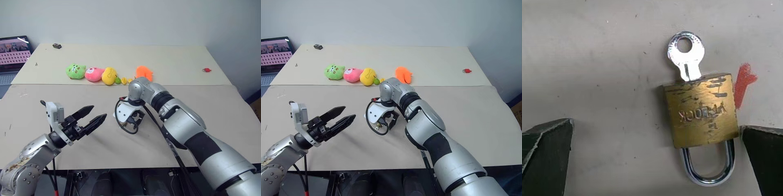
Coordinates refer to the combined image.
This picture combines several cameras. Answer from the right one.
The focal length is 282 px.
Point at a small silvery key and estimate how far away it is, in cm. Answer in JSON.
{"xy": [686, 56], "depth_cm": 10.3}
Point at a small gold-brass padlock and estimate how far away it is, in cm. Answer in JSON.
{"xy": [702, 110], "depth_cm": 9.7}
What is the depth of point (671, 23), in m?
0.105
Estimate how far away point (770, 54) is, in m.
0.107
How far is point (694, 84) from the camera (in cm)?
9.6
